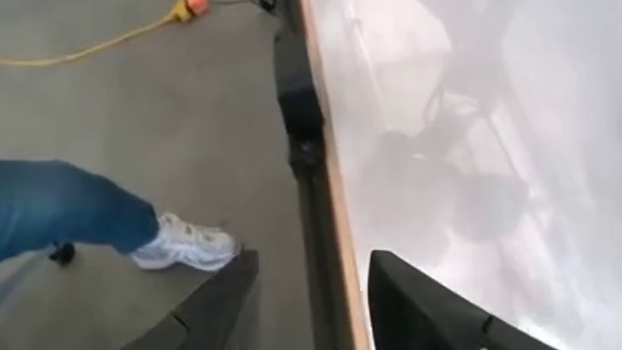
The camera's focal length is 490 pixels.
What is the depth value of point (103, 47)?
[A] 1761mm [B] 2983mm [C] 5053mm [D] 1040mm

A

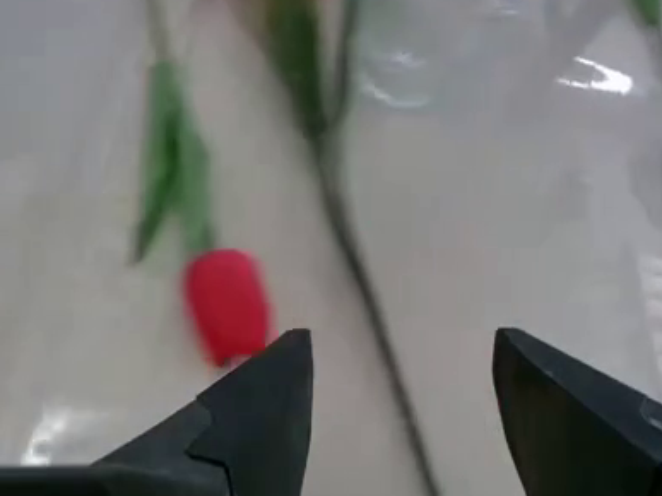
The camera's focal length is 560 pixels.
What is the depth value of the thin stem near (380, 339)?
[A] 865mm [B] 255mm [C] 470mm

B

